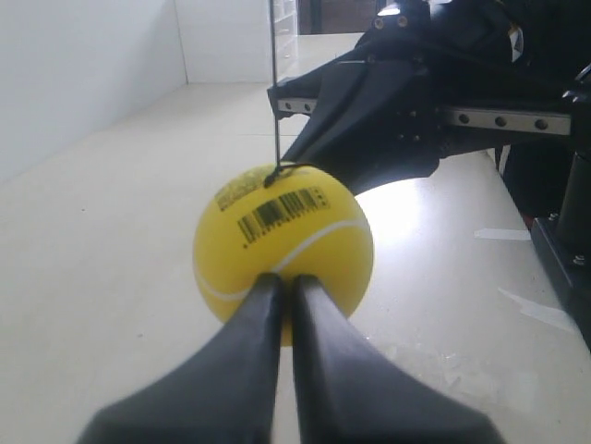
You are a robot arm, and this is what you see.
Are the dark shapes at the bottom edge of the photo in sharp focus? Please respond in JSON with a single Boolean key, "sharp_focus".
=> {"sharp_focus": false}
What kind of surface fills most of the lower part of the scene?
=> A pale, smooth, slightly glossy surface.
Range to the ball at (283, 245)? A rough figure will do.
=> 5 inches
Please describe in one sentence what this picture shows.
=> A yellow ball with a curved white line and a printed barcode is held up by a thin vertical cord or rod above a pale surface, with black mechanical equipment behind it and blurred dark gripper fingers in the foreground.
